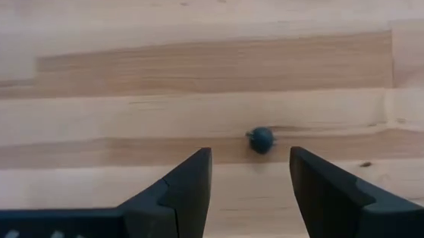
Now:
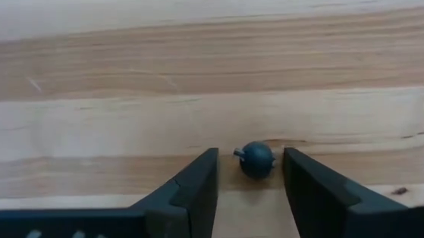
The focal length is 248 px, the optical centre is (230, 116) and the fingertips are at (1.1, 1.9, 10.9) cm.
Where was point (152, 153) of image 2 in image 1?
[184, 135]
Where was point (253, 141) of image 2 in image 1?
[259, 126]
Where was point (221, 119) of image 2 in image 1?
[235, 111]
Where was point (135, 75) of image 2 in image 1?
[171, 78]
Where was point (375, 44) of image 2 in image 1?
[345, 57]
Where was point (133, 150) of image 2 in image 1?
[169, 133]
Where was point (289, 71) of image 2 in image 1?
[283, 77]
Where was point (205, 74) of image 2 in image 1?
[222, 78]
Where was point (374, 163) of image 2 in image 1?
[347, 144]
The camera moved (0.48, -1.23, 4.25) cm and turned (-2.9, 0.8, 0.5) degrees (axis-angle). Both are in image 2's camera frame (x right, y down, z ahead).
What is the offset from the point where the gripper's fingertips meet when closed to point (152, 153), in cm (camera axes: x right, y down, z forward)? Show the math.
In image 1: (184, 135)
Lens distortion: small
Without the rotation = (184, 135) rotated by (2.9, -0.8, -0.5) degrees = (181, 123)
Shift in y = 123 - 153 = -30 px
Pixels from centre = 123 - 116 = 7 px
Depth = (focal length * move down - pixels from centre * move ahead) / shift = (248 * (-1.23) - 7 * 4.25) / (-30) = (-305.04 - 29.75) / (-30) = -334.79 / (-30) = 11.2 cm
Right of the camera = (x - centre x) * depth / focal length = (152 - 230) * 11.2 / 248 = -3.5 cm
Down from the camera = (y - centre y) * depth / focal length = (153 - 116) * 11.2 / 248 = 1.7 cm
From the fingertips = (right, down, depth) - fingertips = (-3.5, 1.7, 11.2) - (1.1, 1.9, 10.9) = (-4.6, -0.2, 0.3) cm
Between the fingers? maybe
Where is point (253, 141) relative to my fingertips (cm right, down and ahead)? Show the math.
In image 1: (259, 126)
Lens distortion: small
Without the rotation = (259, 126) rotated by (2.9, -0.8, -0.5) degrees = (256, 113)
Shift in y = 113 - 141 = -28 px
Pixels from centre = 113 - 116 = -3 px
Depth = (focal length * move down - pixels from centre * move ahead) / shift = (248 * (-1.23) - (-3) * 4.25) / (-28) = (-305.04 - (-12.75)) / (-28) = -292.29 / (-28) = 10.4 cm
Right of the camera = (x - centre x) * depth / focal length = (253 - 230) * 10.4 / 248 = 1.0 cm
Down from the camera = (y - centre y) * depth / focal length = (141 - 116) * 10.4 / 248 = 1.0 cm
From the fingertips = (right, down, depth) - fingertips = (1.0, 1.0, 10.4) - (1.1, 1.9, 10.9) = (-0.1, -0.9, -0.5) cm
Between the fingers? yes
